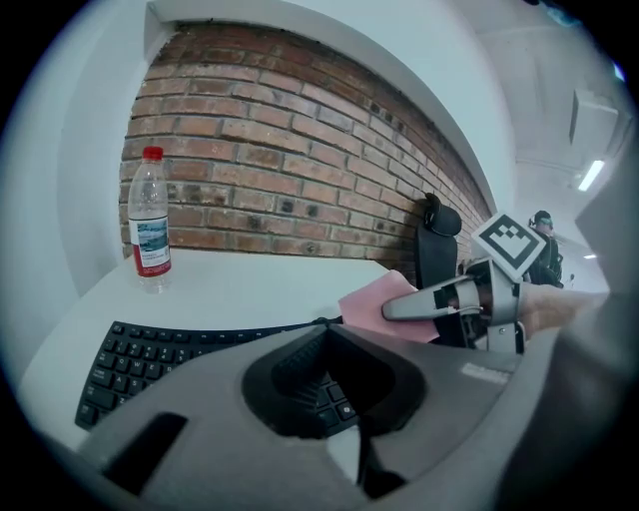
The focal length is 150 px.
Query: the depth at the cloth @ (371, 302)?
Result: 18.8 cm
Query: closer one? the surface at (314, 293) / the surface at (414, 298)
Result: The surface at (414, 298)
Query: Can you tell if the surface at (240, 330) is closer to the camera than the surface at (346, 320)? Reply YES or NO.
Result: YES
Query: please estimate depth for the surface at (264, 164)
Result: 34.8 cm
Query: Along the camera's viewing axis, how much farther is the surface at (299, 255) than the surface at (246, 293)?
Result: 22.9 cm
